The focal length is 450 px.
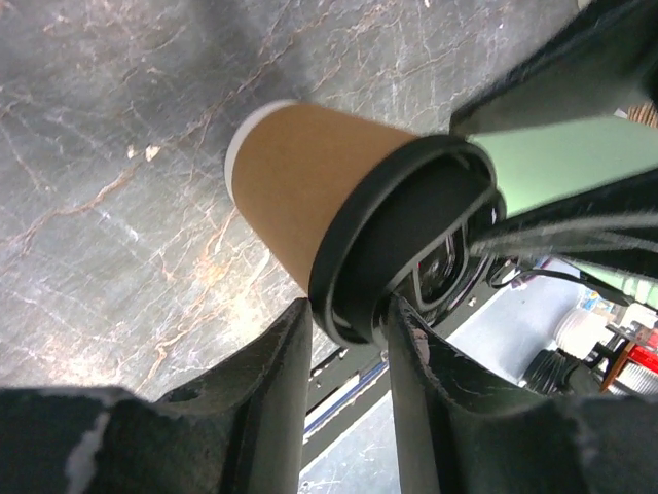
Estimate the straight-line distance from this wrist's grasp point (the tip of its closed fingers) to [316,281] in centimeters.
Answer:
1.7

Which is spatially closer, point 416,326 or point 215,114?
point 416,326

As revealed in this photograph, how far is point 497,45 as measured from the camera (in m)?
0.29

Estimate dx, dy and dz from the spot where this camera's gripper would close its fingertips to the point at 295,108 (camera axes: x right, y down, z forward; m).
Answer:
(-0.020, -0.077, 0.040)

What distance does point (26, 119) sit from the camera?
0.15 metres

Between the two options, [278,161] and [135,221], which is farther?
[135,221]

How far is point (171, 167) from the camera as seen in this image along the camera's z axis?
0.617ft

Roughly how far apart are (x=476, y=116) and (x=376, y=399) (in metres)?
0.33

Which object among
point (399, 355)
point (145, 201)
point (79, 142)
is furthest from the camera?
point (145, 201)

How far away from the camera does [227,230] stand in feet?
0.73

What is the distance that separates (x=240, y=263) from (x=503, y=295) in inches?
15.94

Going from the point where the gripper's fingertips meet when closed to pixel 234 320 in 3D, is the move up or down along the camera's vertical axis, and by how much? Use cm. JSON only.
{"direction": "down", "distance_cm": 2.3}

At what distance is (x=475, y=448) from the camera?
0.148 feet

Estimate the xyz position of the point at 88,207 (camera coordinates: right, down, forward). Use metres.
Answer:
(-0.092, -0.015, 0.175)

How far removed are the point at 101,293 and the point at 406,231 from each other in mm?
140

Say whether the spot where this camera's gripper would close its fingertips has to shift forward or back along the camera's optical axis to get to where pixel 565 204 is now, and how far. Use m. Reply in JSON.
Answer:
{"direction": "back", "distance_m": 0.023}

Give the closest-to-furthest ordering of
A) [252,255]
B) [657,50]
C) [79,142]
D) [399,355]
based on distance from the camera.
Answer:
[399,355]
[657,50]
[79,142]
[252,255]

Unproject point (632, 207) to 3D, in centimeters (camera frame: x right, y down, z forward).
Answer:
(8.1, -1.0, 11.3)

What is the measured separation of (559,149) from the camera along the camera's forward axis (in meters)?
0.28

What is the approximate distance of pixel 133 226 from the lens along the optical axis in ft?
0.62

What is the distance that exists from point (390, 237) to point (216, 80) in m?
0.10

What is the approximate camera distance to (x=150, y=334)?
224 mm

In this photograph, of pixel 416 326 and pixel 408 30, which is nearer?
pixel 416 326

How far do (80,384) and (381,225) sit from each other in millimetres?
169

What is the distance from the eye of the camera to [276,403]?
6.7 centimetres

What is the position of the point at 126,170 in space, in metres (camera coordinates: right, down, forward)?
(-0.078, -0.030, 0.177)

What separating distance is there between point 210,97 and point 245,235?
0.240 ft
